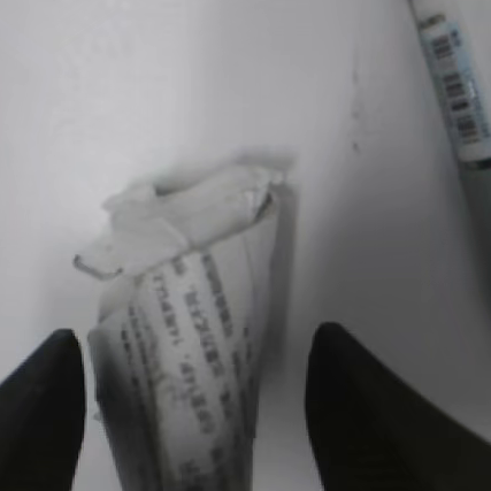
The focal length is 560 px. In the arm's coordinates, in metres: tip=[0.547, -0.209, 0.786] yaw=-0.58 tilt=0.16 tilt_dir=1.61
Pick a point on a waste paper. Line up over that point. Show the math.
Waste paper: pixel (178, 377)
Where the gripper would land: (196, 369)
Error right in the image: about 0.000 m
Error up in the image: about 0.015 m
Image right, in the arm's axes = (cos(yaw), sin(yaw)) = (cos(-0.58), sin(-0.58)) = (0.836, -0.548)
Image up, in the arm's axes = (-sin(yaw), cos(yaw)) = (0.548, 0.836)
Move = error right * image right + error up * image up = 0.000 * (0.836, -0.548) + 0.015 * (0.548, 0.836) = (0.008, 0.013) m
Goal = tip + move = (0.547, -0.209) + (0.008, 0.013) = (0.555, -0.196) m
Length of the move = sqrt(0.008^2 + 0.013^2) = 0.015 m
Lined up already (within 0.02 m)? 0.015 < 0.02, so yes
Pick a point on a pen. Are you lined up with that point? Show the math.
Pen: pixel (482, 169)
Where the gripper would land: (196, 369)
Error right in the image: about 0.054 m
Error up in the image: about 0.044 m
Image right, in the arm's axes = (cos(yaw), sin(yaw)) = (cos(-0.58), sin(-0.58)) = (0.836, -0.548)
Image up, in the arm's axes = (-sin(yaw), cos(yaw)) = (0.548, 0.836)
Move = error right * image right + error up * image up = 0.054 * (0.836, -0.548) + 0.044 * (0.548, 0.836) = (0.069, 0.007) m
Goal = tip + move = (0.547, -0.209) + (0.069, 0.007) = (0.616, -0.202) m
Length of the move = sqrt(0.069^2 + 0.007^2) = 0.069 m
Lined up (within 0.02 m)? 0.069 >= 0.02, so no
